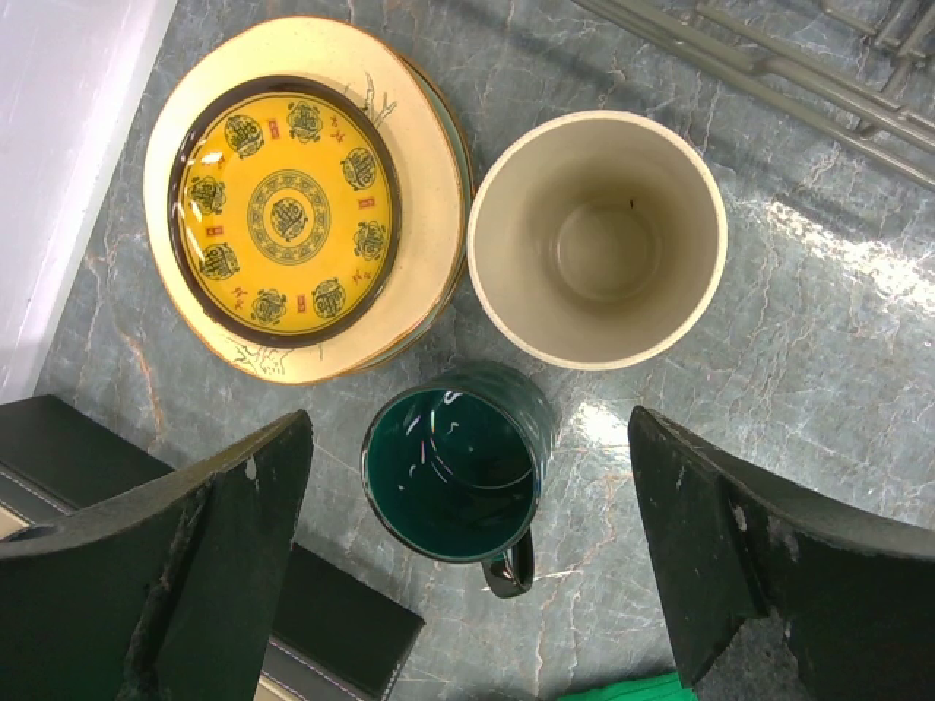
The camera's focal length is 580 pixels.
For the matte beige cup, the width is 85 millimeters.
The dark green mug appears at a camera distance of 353 millimeters.
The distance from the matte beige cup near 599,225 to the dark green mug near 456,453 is 159 millimeters.
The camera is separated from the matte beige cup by 314 millimeters.
